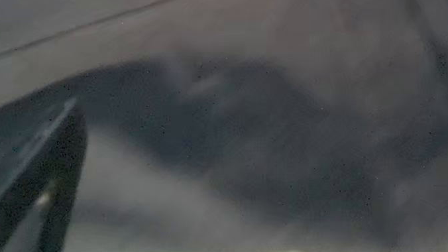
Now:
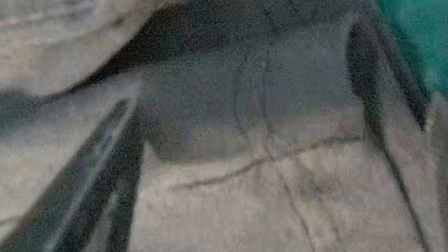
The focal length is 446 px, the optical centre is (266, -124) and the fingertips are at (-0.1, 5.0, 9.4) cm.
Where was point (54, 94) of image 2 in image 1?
out of view
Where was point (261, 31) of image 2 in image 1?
out of view
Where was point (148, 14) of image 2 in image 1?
out of view
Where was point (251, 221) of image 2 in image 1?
[284, 8]
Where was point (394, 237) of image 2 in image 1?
[394, 12]
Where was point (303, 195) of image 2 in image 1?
out of view
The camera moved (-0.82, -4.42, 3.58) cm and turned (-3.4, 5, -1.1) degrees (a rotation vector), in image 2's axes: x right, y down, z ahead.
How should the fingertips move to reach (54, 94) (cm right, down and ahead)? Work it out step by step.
Match in image 1: out of view, so can't triangulate
Depth by eye: about 10.5 cm
Right of the camera: about -5.0 cm
Down from the camera: about 4.8 cm
From the fingertips = (right, down, depth) - fingertips = (-5.0, 4.8, 10.5) - (-0.1, 5.0, 9.4) = (-4.9, -0.2, 1.1) cm
Between the fingers? maybe
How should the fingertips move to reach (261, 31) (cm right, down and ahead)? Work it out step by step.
Match in image 1: out of view, so can't triangulate
Depth by eye: about 9.8 cm
Right of the camera: about -0.1 cm
Down from the camera: about 3.2 cm
From the fingertips = (right, down, depth) - fingertips = (-0.1, 3.2, 9.8) - (-0.1, 5.0, 9.4) = (0.0, -1.8, 0.4) cm
Between the fingers? maybe
